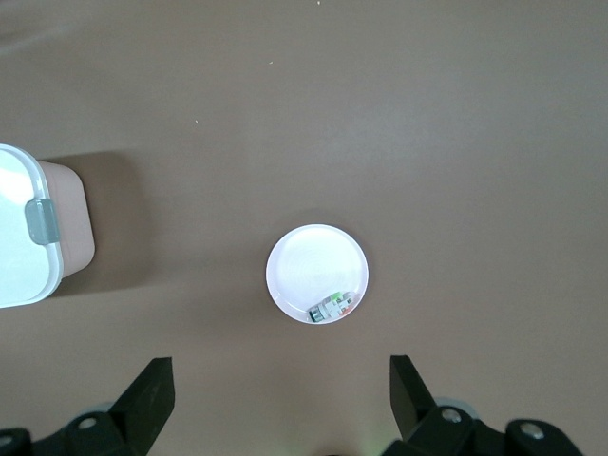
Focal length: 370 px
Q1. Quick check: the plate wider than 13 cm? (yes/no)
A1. Yes.

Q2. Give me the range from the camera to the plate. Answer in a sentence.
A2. From the viewpoint of this photo, the plate is 67.4 cm away.

